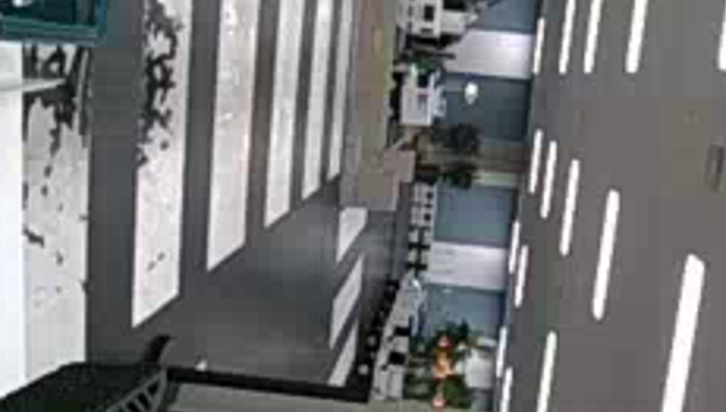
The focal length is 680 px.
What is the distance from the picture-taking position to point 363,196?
674.8 centimetres

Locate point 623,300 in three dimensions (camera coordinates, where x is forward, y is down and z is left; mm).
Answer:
(5616, 796, -2201)

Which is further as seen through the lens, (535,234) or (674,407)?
(535,234)

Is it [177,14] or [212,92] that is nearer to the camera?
[177,14]

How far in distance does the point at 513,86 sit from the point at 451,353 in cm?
553.1

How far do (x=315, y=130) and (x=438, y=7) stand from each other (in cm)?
438.0

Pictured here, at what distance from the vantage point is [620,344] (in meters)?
5.54

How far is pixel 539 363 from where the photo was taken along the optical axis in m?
9.29

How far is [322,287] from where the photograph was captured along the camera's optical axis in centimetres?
631.9

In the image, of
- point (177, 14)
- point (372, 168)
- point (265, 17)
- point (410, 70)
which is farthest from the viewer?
point (410, 70)

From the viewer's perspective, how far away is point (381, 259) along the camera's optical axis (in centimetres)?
1098.0

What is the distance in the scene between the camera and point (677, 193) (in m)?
4.56

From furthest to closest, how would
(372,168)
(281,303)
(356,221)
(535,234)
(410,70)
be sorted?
(535,234) > (410,70) > (356,221) > (372,168) > (281,303)

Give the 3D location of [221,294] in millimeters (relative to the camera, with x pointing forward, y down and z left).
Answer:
(3629, 452, 721)

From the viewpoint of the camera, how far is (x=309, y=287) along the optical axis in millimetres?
5792

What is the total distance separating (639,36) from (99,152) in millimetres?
5144

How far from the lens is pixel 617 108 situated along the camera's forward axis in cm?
658.1

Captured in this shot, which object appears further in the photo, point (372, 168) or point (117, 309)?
point (372, 168)

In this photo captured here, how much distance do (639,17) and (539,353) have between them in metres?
5.11

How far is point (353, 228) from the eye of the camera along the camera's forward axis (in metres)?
7.73

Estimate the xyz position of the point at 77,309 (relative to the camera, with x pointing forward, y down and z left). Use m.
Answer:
(2.268, 0.328, 0.903)

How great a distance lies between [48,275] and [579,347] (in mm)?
6051

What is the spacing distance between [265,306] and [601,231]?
145.02 inches
